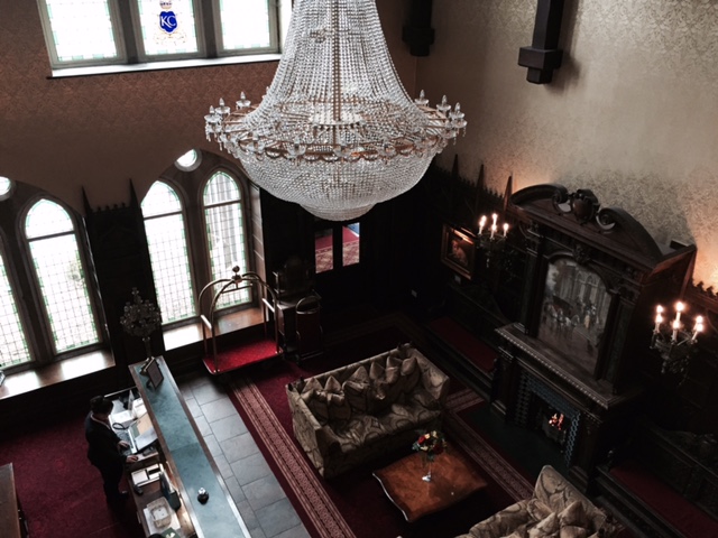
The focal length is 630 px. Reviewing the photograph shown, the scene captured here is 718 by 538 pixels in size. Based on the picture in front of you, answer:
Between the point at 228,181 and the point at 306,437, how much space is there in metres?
4.21

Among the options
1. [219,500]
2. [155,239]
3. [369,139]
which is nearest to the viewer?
[369,139]

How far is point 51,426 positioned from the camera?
29.7 ft

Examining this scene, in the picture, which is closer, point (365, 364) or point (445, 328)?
point (365, 364)

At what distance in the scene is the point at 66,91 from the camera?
25.5 ft

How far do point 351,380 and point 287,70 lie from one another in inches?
201

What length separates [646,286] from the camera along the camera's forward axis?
6871mm

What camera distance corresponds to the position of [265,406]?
31.1 feet

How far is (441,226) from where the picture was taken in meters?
10.6

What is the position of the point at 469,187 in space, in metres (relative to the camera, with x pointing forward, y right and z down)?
(9.78, 1.71, -1.26)

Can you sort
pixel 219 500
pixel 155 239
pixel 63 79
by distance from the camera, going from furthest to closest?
pixel 155 239
pixel 63 79
pixel 219 500

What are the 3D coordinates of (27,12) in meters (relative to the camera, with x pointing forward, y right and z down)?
(7.25, -3.80, -2.94)

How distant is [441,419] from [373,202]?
4.83 m

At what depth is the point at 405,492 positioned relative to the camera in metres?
7.47

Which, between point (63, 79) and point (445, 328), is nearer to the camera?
point (63, 79)

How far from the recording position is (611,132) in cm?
744

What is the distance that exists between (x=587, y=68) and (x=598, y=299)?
2.75 metres

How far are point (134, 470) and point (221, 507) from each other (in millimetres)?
1833

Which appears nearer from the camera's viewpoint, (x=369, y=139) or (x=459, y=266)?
(x=369, y=139)

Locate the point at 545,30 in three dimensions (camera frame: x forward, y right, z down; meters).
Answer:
(7.57, 2.24, -2.86)

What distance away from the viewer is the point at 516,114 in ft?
28.6

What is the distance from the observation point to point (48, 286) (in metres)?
9.08

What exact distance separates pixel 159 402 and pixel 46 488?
6.75 ft
